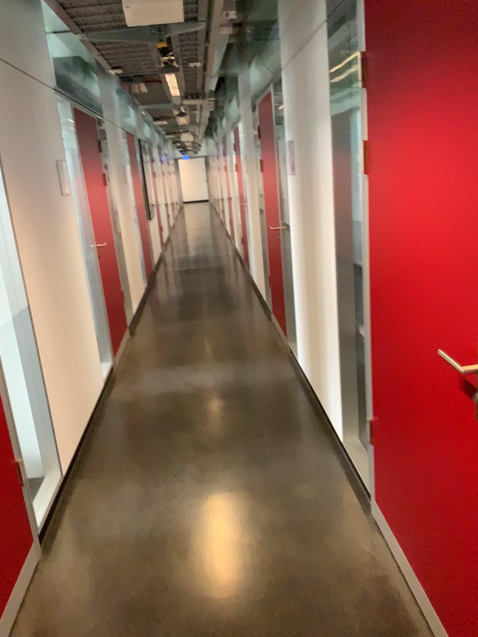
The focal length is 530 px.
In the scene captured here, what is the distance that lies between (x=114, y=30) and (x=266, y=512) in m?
2.54

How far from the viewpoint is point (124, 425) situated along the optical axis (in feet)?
11.5

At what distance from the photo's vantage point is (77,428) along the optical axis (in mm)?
3121

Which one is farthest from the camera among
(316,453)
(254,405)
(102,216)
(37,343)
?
(102,216)

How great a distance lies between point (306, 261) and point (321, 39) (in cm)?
117

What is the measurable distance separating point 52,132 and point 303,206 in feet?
5.12

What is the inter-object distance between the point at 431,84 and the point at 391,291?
0.72 metres

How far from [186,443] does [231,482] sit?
21.6 inches

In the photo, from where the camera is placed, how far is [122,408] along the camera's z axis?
3.80 metres

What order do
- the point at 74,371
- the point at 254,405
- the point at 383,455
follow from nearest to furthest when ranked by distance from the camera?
1. the point at 383,455
2. the point at 74,371
3. the point at 254,405

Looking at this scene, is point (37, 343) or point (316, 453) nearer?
point (37, 343)

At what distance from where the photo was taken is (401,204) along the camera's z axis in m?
1.70

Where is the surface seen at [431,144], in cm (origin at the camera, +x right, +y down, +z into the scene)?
(52, -45, 144)

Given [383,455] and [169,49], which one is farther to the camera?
[169,49]

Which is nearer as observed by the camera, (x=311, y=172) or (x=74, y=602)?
(x=74, y=602)

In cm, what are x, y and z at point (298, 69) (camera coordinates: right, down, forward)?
(35, -139, 305)

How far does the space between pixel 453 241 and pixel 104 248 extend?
138 inches

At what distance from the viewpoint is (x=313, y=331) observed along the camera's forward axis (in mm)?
3262

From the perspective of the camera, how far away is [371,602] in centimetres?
194

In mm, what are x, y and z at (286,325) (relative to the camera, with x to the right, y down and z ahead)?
(427, 128, 4691)

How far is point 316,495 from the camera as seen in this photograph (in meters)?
2.60

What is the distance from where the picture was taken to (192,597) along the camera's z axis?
2.04 meters

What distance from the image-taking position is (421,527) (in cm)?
180
